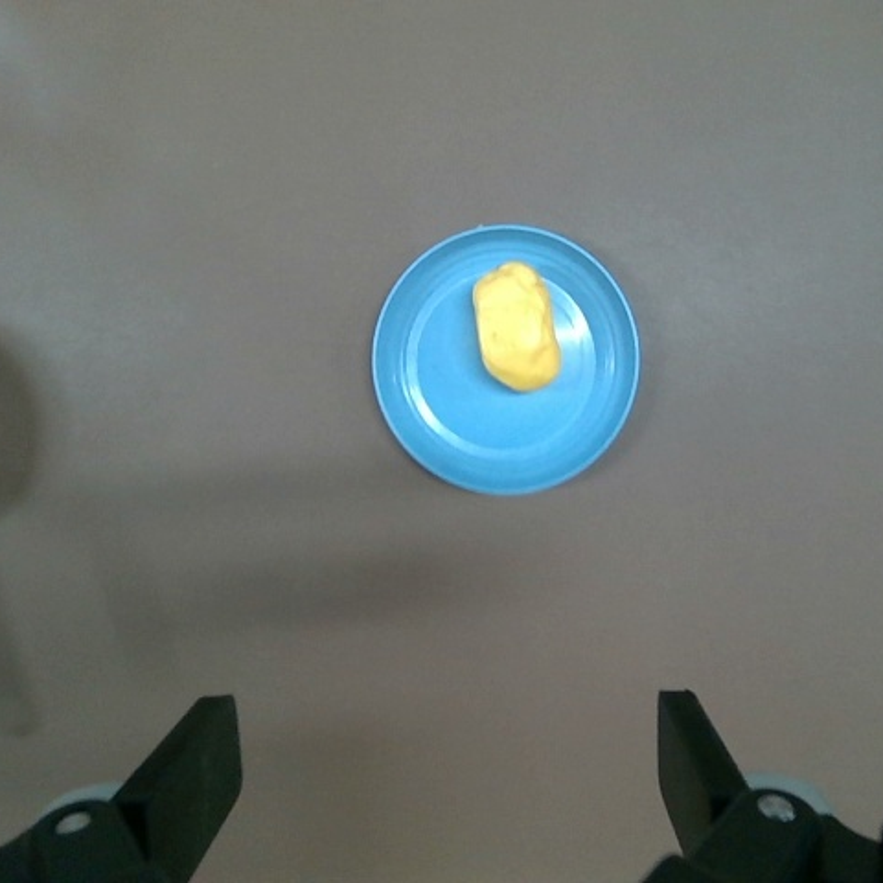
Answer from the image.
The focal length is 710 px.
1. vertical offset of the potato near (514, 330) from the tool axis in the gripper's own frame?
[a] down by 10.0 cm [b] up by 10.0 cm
[b] up by 10.0 cm
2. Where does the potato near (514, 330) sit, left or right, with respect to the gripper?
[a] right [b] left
[a] right
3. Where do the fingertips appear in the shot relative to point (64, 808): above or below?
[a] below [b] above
[b] above
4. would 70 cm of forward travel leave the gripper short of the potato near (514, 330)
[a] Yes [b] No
[b] No
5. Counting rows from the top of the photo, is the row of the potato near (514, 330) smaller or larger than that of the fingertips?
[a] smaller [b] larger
[a] smaller
